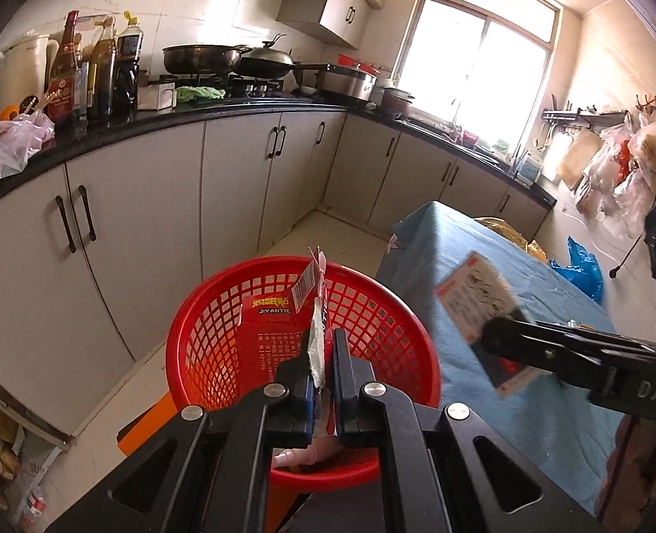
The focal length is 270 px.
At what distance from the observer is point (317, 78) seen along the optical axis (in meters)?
1.45

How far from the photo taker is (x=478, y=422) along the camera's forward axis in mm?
59

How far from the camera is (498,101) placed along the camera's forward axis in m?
1.47

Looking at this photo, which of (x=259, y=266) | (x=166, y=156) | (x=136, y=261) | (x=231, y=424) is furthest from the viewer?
(x=136, y=261)

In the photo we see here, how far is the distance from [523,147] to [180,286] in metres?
2.35

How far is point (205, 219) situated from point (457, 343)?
0.80 metres

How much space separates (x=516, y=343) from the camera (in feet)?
0.32

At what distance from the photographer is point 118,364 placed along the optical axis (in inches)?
23.40

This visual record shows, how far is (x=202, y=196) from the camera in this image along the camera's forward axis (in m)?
0.72

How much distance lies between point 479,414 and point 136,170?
2.290 feet

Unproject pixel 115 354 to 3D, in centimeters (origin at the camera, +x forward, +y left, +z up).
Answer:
(57.4, 62.9, -26.3)

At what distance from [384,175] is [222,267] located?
112.2 cm

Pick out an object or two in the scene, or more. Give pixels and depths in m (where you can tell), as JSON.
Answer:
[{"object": "orange stool", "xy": [152, 422], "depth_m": 0.231}, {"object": "red mesh basket", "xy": [392, 318]}, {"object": "red carton", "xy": [268, 339], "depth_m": 0.122}]

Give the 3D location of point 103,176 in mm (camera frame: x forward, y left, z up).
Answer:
(370, 448, 181)

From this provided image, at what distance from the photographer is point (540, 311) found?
13.19 inches

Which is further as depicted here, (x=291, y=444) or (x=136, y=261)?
(x=136, y=261)

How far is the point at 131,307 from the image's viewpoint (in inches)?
23.52

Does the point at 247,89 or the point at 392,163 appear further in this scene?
the point at 392,163
